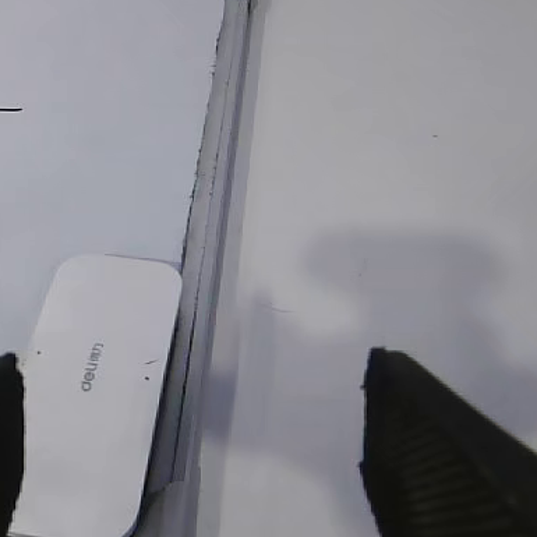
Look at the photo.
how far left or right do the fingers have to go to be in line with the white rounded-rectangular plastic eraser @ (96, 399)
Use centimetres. 3.8 cm left
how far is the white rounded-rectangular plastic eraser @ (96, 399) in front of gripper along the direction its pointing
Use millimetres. 143 mm
